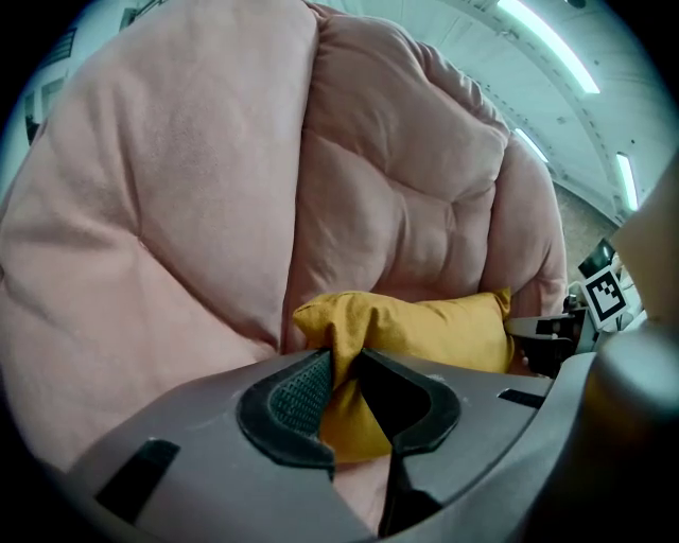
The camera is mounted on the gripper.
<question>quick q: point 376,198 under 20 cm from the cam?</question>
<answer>yes</answer>
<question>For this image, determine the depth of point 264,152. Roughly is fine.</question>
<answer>around 8 cm</answer>
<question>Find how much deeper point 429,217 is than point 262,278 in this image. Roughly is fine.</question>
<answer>around 8 cm</answer>
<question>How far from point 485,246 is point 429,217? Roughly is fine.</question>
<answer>around 15 cm</answer>
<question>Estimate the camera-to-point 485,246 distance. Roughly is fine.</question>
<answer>around 23 cm</answer>
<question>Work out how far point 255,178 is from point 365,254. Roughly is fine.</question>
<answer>around 12 cm</answer>
